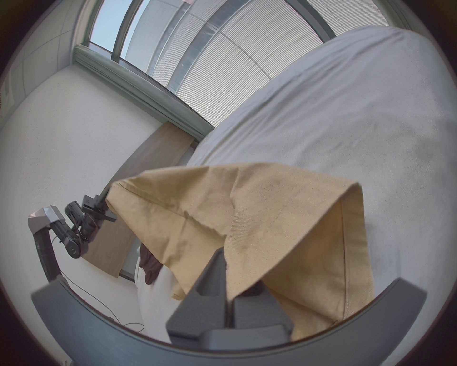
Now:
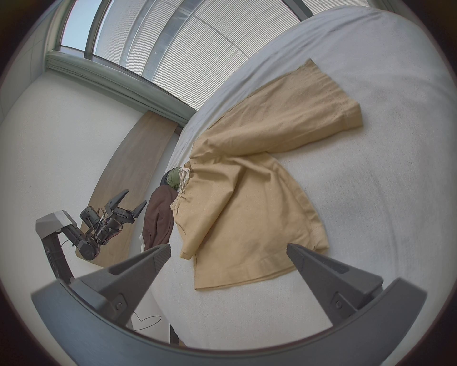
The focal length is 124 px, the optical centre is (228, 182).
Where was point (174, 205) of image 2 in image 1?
hidden
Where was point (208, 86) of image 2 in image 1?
[228, 105]
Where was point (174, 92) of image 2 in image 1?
[195, 107]
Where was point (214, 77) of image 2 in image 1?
[235, 96]
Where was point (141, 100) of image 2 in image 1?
[162, 110]
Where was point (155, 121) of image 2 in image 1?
[173, 133]
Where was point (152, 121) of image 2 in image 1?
[170, 133]
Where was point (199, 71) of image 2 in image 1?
[220, 88]
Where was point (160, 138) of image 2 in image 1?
[175, 150]
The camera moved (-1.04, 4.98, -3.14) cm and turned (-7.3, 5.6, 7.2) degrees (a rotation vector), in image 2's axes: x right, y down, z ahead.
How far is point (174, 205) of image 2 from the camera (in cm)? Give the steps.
Match in image 1: hidden, so can't triangulate
Depth by eye ≈ 41.1 cm
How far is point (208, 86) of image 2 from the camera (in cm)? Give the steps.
Match in image 1: (228, 105)
Lens distortion: too large to triangulate
Depth by eye ≈ 103.2 cm
